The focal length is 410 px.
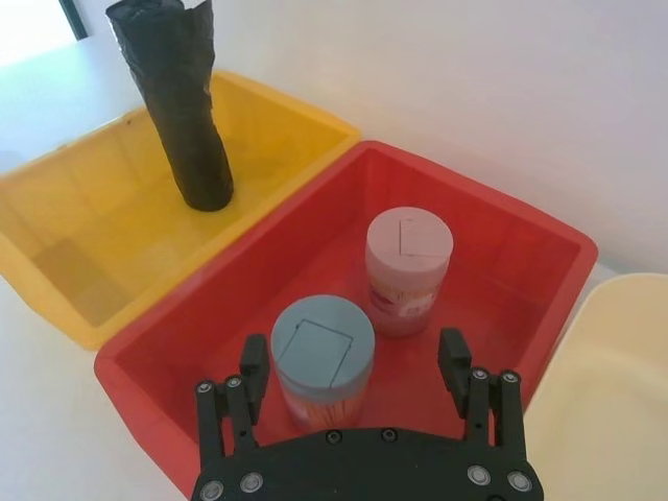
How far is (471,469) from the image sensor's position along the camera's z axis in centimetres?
10.0

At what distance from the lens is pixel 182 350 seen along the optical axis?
0.24 meters

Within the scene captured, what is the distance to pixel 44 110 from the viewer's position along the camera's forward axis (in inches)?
18.53

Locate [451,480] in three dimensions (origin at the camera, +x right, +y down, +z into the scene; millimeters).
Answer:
(28, 55, 97)

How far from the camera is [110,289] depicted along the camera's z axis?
310mm

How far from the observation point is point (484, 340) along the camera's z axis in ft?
0.93

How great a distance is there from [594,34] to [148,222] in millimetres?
356

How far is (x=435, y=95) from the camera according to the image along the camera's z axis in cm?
35.1

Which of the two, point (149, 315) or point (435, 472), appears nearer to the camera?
point (435, 472)

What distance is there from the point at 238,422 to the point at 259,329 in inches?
6.39

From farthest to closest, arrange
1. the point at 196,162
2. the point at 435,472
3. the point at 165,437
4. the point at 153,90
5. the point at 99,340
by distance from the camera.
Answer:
the point at 196,162 → the point at 153,90 → the point at 99,340 → the point at 165,437 → the point at 435,472

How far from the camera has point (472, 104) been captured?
0.34 m

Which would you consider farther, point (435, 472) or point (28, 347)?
point (28, 347)

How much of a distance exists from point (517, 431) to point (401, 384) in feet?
0.48

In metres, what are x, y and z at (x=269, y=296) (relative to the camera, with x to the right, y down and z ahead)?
(-0.047, 0.034, 0.300)

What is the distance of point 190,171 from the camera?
326 millimetres

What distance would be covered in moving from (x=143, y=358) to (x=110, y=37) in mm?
567
